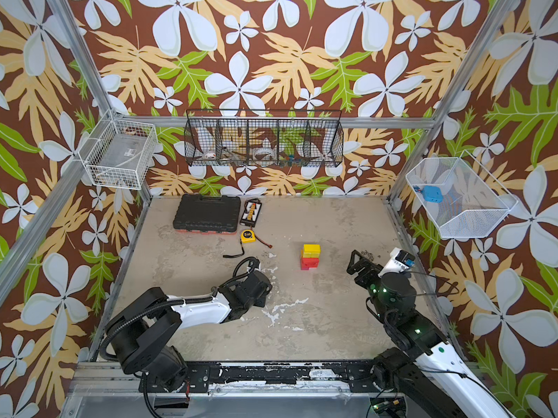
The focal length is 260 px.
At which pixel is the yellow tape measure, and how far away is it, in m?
(248, 236), 1.061 m
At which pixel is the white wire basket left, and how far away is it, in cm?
(118, 153), 86.9 cm
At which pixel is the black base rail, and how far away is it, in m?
(198, 377), 0.755 m
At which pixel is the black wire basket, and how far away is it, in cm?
(248, 137), 98.6 cm
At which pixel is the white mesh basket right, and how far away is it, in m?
(463, 200), 0.830 m
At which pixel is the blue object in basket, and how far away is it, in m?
(431, 193), 0.878 m
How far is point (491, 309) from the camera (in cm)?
72.5
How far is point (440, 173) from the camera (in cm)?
94.7
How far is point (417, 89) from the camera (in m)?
0.88
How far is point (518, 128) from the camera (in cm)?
65.5
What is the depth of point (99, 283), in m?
0.89
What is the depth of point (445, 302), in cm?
91.8
